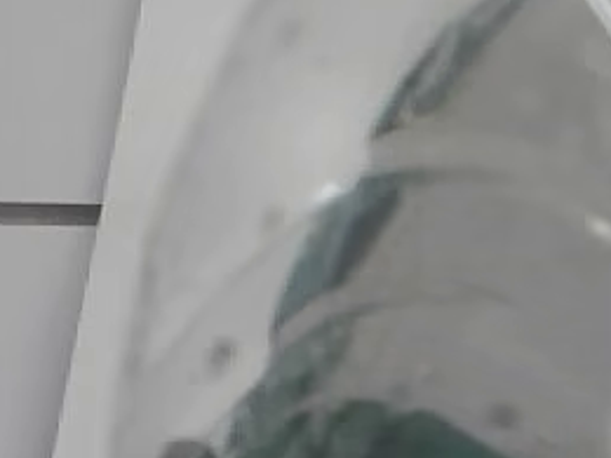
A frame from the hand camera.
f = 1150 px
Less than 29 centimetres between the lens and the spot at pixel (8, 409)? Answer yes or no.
No

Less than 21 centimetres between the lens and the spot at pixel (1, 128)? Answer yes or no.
No

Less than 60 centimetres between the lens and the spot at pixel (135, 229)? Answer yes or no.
Yes

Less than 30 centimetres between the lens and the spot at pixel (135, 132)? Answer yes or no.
No

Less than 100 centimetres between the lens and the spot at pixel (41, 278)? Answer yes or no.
Yes

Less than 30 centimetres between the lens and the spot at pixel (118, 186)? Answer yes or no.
No

